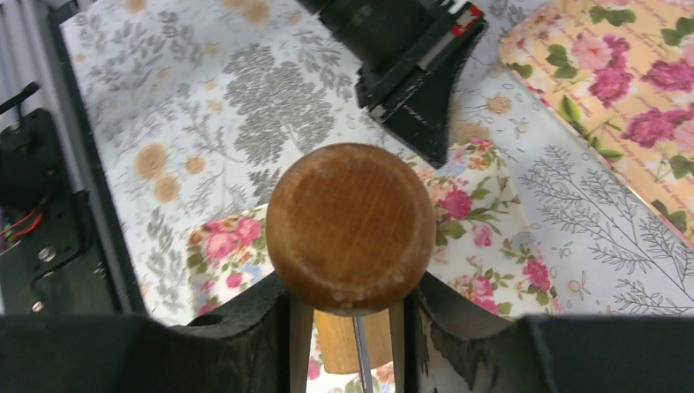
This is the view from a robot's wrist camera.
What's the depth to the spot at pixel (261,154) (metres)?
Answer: About 0.384 meters.
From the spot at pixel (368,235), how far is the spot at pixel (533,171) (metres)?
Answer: About 0.283 meters, straight-line.
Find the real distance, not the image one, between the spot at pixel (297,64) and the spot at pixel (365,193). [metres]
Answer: About 0.350 meters.
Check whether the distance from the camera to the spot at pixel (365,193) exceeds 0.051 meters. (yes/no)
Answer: Yes.
